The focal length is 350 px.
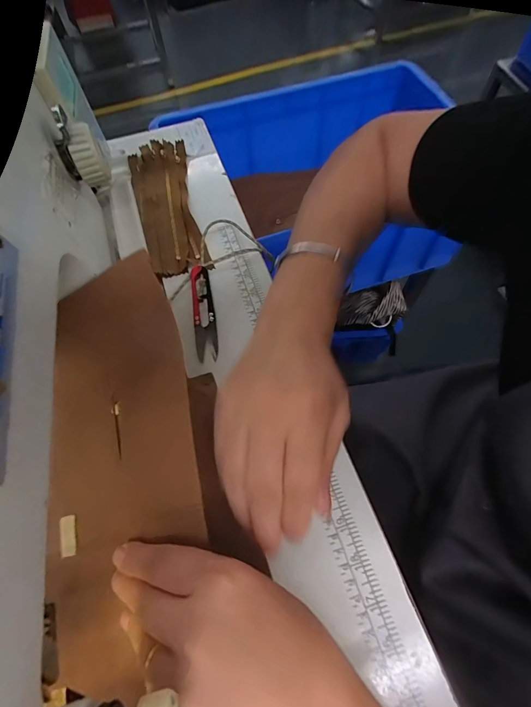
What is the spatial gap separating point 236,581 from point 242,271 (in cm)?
28.6

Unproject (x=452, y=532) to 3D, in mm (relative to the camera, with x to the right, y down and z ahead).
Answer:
(196, 188, 362)

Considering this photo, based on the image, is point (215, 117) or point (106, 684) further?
point (215, 117)

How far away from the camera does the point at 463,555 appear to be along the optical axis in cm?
38.3

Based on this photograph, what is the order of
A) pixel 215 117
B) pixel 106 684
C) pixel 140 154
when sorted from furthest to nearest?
pixel 215 117 → pixel 140 154 → pixel 106 684

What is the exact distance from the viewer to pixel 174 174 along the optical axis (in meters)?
0.43

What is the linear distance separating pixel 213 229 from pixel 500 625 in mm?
508

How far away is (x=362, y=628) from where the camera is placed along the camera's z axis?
23.5cm

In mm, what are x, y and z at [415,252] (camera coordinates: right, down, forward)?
(265, -178, 609)

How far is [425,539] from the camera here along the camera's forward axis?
399 mm

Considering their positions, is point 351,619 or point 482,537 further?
point 482,537

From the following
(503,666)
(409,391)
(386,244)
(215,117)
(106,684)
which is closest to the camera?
(106,684)

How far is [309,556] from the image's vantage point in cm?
25.5

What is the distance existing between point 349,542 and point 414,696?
0.09 meters

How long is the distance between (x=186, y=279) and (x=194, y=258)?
0.107ft

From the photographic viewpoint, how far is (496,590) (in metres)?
0.36

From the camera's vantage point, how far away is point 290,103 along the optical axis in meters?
0.66

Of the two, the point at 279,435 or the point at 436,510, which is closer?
the point at 279,435

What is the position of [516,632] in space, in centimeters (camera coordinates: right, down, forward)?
(24.5, 27.3, 33.8)

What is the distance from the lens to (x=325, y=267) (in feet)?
0.84

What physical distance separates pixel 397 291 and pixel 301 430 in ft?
2.20

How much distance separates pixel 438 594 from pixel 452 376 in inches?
10.45

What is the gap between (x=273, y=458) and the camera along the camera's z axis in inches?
7.16
